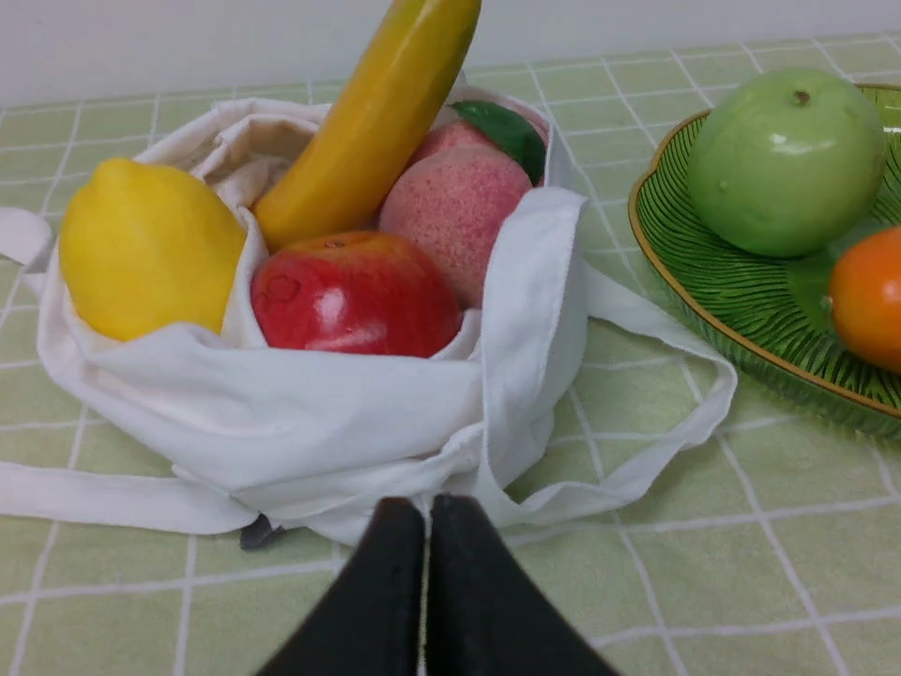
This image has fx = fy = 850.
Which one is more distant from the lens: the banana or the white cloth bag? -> The banana.
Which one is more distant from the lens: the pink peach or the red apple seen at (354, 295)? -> The pink peach.
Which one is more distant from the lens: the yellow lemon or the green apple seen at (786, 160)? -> The green apple.
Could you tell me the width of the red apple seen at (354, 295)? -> Approx. 6.6 centimetres.
